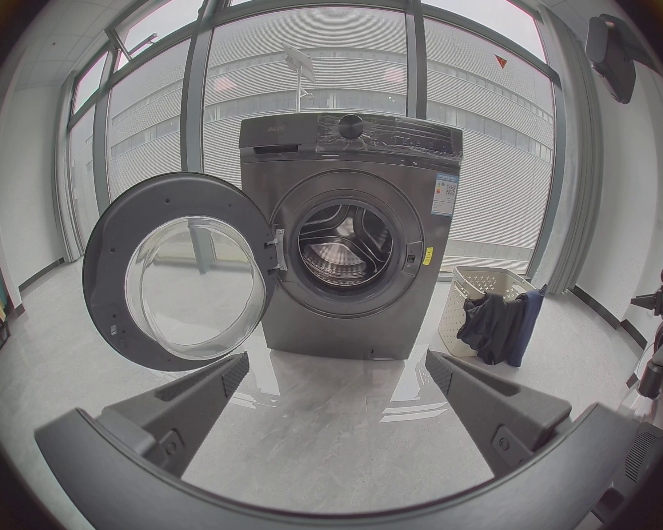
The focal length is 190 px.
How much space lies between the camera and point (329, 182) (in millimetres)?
450

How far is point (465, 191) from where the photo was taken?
1.113m

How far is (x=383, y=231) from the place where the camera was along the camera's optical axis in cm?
71.8

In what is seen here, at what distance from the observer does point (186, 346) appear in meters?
0.344

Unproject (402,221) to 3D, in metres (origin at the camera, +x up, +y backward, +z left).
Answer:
(0.117, -0.478, -0.189)

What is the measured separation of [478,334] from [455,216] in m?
0.971

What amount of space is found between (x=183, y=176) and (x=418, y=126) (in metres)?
0.521

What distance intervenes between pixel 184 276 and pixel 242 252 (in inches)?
5.13

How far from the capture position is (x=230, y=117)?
98.0 centimetres

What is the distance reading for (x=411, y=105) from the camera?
33.28 inches

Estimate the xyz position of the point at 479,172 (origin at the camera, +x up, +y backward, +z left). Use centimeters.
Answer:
(65.8, -104.3, -106.0)

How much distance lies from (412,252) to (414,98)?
98.0 centimetres

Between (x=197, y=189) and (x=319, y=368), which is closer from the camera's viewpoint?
(x=197, y=189)

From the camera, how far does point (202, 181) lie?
300 mm

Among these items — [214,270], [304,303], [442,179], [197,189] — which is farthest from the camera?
[304,303]

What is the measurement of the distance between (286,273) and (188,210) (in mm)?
339

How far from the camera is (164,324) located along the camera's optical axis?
298 mm

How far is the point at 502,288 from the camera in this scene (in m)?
0.755

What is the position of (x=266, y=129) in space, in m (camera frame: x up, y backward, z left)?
(0.338, -0.393, 0.165)

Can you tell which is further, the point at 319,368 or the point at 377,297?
the point at 319,368

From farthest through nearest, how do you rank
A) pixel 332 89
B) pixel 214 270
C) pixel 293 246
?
pixel 332 89 > pixel 293 246 > pixel 214 270

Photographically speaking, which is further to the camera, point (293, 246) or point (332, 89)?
point (332, 89)

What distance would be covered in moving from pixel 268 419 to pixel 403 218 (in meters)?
0.736
